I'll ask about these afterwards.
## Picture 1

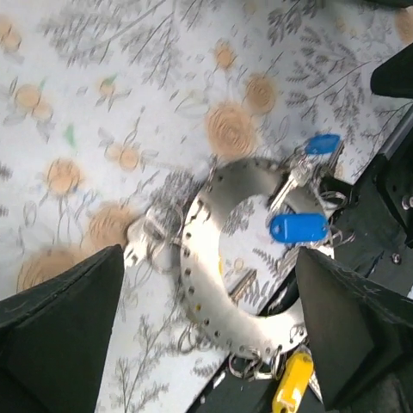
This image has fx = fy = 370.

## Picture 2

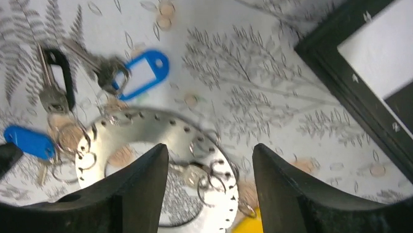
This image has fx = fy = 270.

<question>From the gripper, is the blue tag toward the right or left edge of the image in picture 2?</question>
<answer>left</answer>
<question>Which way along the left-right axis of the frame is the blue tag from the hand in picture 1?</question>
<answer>right</answer>
